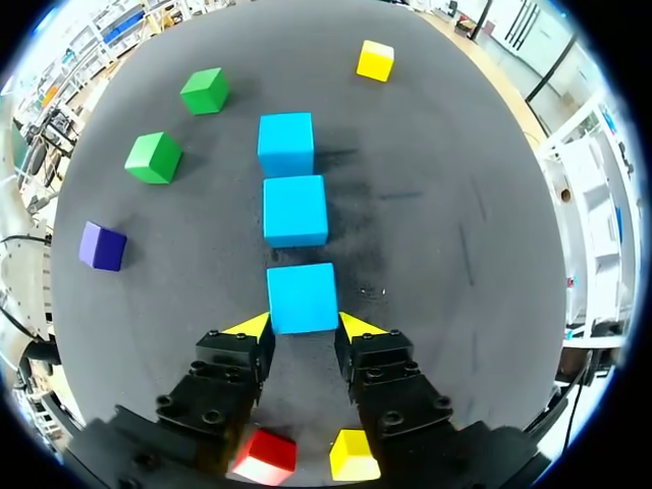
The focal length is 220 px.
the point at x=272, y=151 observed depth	106 mm.
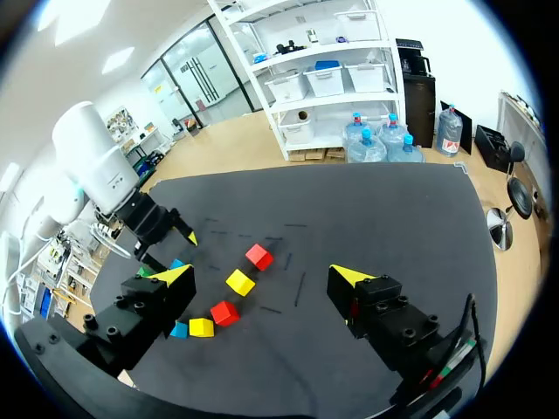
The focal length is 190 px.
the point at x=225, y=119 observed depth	3942 mm.
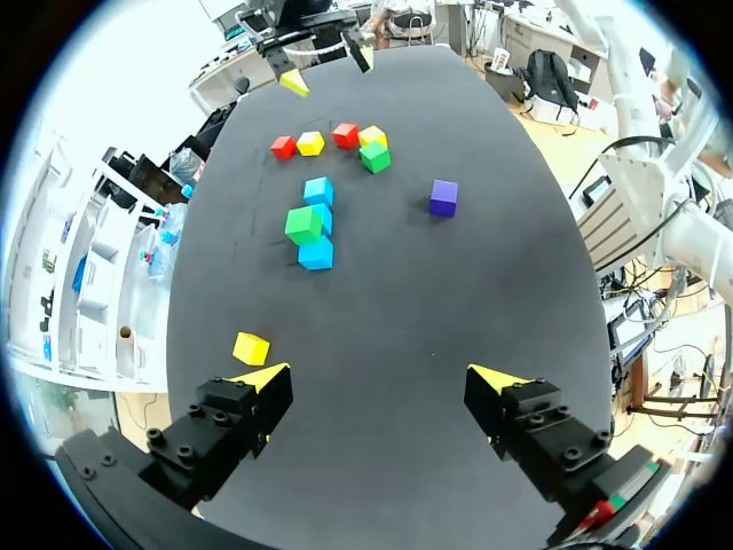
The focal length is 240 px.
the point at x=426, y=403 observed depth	220 mm.
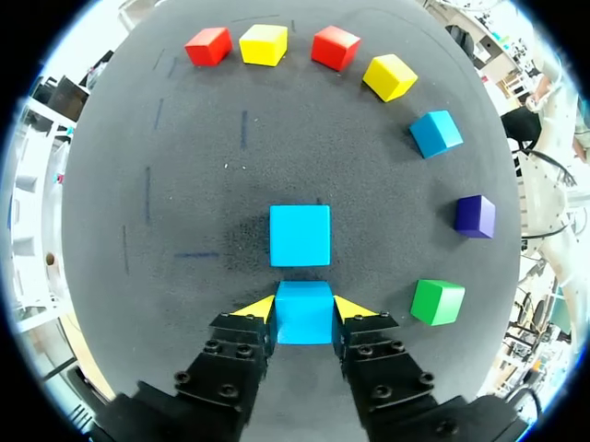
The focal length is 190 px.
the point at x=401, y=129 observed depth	133 mm.
